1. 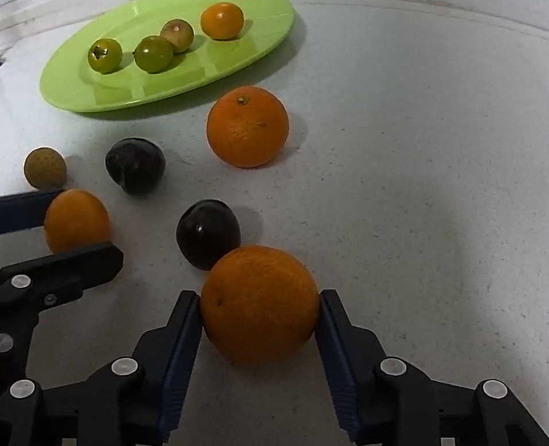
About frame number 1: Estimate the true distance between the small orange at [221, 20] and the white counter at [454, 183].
19.8cm

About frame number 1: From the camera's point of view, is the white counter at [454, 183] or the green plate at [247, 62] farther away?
The green plate

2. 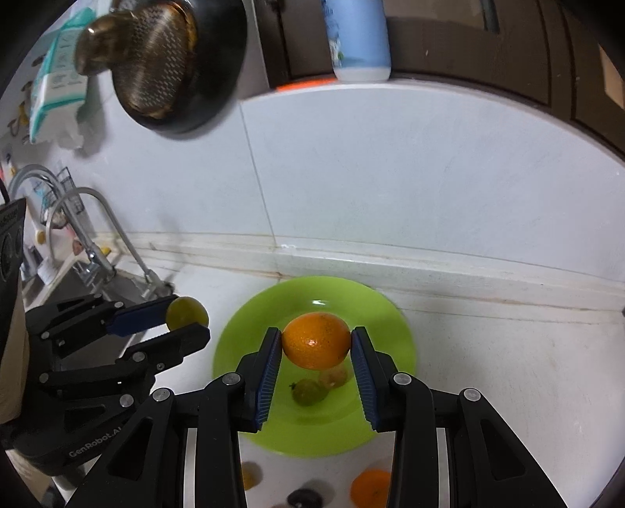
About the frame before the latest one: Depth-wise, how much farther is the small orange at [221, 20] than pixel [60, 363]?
11.0cm

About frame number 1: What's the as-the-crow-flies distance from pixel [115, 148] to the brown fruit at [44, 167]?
5.0cm

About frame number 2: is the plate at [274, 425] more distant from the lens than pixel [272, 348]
Yes

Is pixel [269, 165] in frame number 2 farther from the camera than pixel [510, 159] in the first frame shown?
Yes

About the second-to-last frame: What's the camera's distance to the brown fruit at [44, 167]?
16.6cm

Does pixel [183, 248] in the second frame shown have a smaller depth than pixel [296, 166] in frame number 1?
No

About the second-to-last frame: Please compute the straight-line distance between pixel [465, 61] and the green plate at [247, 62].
17.4cm

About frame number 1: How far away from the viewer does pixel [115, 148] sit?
16.0cm

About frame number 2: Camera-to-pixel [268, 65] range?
21.4cm

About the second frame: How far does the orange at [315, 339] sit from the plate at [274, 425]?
14.8cm

